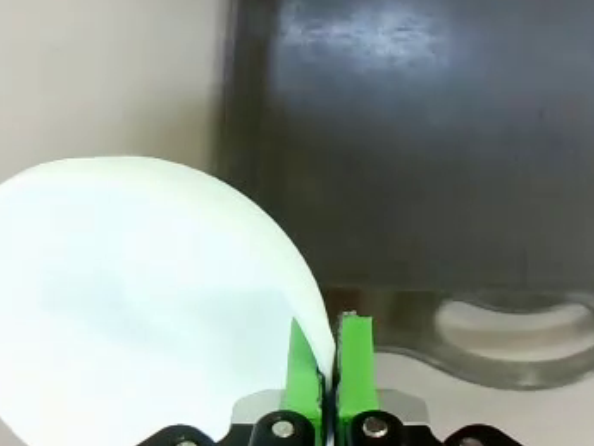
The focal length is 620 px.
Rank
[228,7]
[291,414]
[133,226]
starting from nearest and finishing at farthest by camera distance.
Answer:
1. [291,414]
2. [133,226]
3. [228,7]

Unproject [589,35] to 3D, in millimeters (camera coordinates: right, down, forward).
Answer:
(128, -81, 245)

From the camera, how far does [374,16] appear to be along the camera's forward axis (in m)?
0.240

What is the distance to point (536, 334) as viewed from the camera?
11.32 inches

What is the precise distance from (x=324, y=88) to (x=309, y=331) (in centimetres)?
13.8

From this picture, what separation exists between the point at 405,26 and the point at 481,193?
3.18 inches

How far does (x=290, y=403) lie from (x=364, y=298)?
16.2 centimetres

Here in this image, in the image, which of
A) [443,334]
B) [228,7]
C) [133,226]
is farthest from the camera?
[443,334]

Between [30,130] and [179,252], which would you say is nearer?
[179,252]

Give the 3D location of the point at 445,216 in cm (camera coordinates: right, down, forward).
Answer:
(6.5, -0.3, 27.0)

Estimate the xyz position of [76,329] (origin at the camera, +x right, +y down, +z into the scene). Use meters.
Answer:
(-0.061, 0.030, 0.164)

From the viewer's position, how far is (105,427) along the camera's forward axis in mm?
171

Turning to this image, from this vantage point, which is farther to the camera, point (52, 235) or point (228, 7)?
point (228, 7)

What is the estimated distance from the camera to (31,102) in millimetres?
249

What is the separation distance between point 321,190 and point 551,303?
0.128 meters

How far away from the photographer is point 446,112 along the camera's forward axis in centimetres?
25.4

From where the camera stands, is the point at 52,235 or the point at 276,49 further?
the point at 276,49

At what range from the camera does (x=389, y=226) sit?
27.1 cm

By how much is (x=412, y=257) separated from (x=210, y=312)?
140mm

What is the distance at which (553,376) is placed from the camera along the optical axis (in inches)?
10.44

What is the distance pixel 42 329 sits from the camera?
163 millimetres

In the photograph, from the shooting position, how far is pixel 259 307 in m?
0.152

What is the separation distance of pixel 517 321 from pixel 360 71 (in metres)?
0.142
